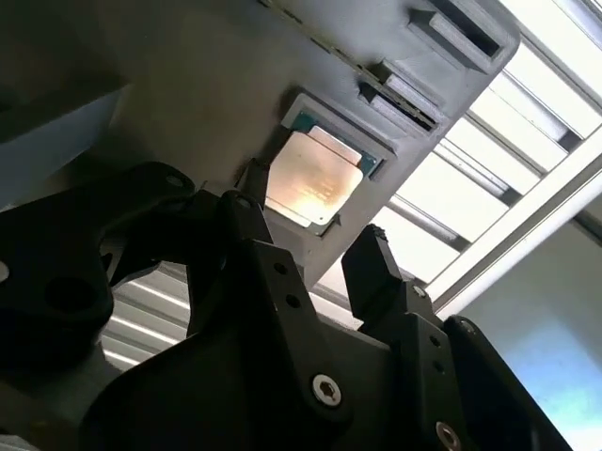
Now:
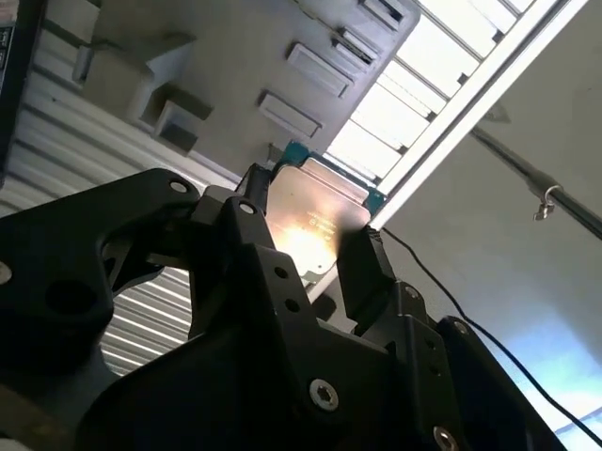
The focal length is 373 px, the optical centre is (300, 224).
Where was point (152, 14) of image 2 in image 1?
[40, 43]
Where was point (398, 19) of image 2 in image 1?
[490, 52]
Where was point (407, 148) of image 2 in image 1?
[471, 244]
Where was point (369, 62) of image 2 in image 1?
[429, 127]
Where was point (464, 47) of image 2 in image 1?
[583, 94]
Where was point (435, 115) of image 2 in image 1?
[521, 196]
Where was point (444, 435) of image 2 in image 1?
on the gripper
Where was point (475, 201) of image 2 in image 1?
hidden
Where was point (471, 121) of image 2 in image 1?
[578, 206]
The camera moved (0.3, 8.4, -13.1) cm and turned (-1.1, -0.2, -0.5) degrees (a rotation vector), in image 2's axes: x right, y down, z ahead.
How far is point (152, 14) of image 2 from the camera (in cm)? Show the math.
Same point in image 1: (40, 43)
Lens distortion: small
Without the rotation = (40, 43) rotated by (1.1, 0.2, 0.5) degrees = (41, 32)
Shift in x = 41 - 152 = -111 px
Pixels from centre = 41 - 300 = -259 px
Depth = (focal length * move right - pixels from centre * move ahead) / shift = (373 * 0.3 - (-259) * (-13.1)) / (-111) = (111.9 - 3392.9) / (-111) = -3281 / (-111) = 29.6 cm
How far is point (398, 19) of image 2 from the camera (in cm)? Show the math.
Same point in image 1: (490, 52)
Lens distortion: small
Without the rotation = (490, 52) rotated by (1.1, 0.2, 0.5) degrees = (495, 45)
Shift in x = 495 - 398 = 97 px
Pixels from centre = 495 - 300 = 195 px
Depth = (focal length * move right - pixels from centre * move ahead) / shift = (373 * 0.3 - 195 * (-13.1)) / 97 = (111.9 - (-2554.5)) / 97 = 2666.4 / 97 = 27.5 cm
